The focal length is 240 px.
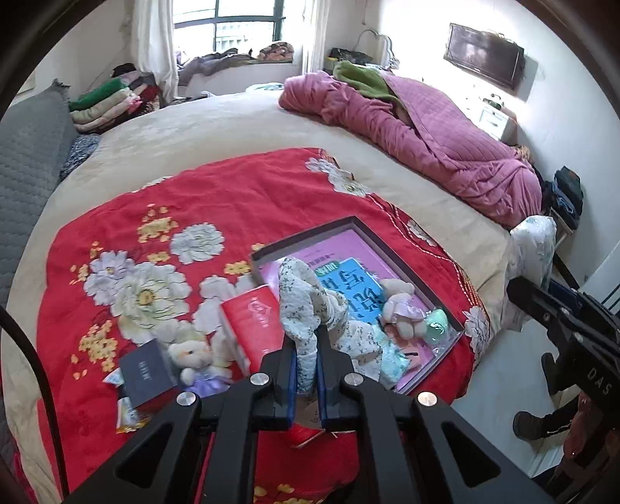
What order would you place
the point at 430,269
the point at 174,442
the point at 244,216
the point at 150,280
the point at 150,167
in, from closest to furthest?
the point at 174,442
the point at 150,280
the point at 430,269
the point at 244,216
the point at 150,167

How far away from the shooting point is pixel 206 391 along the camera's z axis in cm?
24.7

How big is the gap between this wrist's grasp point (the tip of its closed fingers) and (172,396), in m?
0.226

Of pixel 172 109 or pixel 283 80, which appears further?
pixel 283 80

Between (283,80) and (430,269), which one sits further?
(283,80)

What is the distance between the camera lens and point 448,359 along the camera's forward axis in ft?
1.052

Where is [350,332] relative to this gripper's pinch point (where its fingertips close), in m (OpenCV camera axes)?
(0.027, 0.004, 0.016)

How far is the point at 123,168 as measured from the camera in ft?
2.039

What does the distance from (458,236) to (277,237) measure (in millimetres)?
453

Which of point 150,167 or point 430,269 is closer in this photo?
point 430,269

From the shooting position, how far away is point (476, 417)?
63.3cm

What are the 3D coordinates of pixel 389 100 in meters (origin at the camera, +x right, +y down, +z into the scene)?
(0.346, -0.723, 0.772)

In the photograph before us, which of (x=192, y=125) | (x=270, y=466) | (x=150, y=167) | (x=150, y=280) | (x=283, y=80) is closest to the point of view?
(x=270, y=466)

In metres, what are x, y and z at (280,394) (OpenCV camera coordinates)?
(-0.009, 0.043, 0.074)

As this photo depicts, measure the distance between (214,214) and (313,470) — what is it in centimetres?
50.1

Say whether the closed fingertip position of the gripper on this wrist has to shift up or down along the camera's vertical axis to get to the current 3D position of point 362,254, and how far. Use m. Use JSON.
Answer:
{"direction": "up", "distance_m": 0.065}

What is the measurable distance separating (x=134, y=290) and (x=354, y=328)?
1.314 feet

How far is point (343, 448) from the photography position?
242 mm

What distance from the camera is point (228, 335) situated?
25.2 centimetres

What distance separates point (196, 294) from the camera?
14.10 inches

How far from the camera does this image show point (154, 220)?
453 mm

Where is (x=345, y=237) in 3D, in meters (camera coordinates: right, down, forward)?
(0.074, -0.066, 0.458)

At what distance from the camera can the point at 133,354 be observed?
0.766 ft

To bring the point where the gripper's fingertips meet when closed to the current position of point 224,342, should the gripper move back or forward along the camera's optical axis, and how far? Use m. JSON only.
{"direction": "forward", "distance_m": 0.184}

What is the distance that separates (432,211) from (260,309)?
53.9 centimetres

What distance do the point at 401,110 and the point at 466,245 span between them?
660mm

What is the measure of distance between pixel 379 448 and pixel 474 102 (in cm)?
228.1
